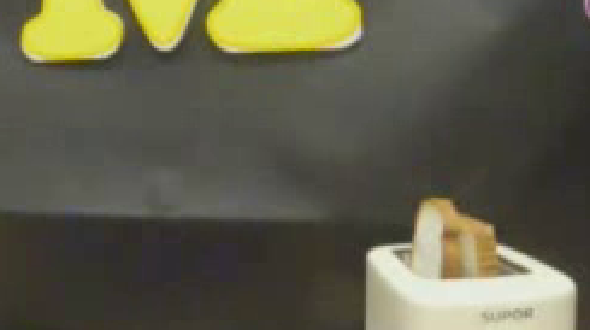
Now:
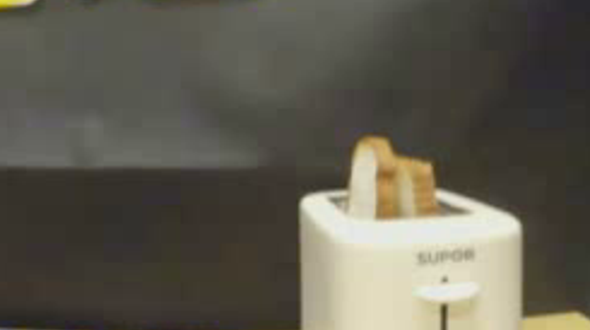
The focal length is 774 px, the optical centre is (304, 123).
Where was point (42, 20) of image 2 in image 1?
[118, 74]
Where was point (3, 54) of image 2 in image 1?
[81, 105]
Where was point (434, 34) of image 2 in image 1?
[496, 94]
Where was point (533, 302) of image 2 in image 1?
out of view
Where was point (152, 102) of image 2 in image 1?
[228, 155]
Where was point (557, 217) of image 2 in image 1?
out of view
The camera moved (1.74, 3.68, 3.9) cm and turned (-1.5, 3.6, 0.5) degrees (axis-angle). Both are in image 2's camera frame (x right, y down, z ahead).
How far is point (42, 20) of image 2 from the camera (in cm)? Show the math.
In image 1: (118, 74)
Lens distortion: too large to triangulate
Estimated depth ~ 68.0 cm
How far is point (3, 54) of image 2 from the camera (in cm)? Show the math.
In image 1: (81, 105)
Lens distortion: too large to triangulate
Estimated depth ~ 68.0 cm
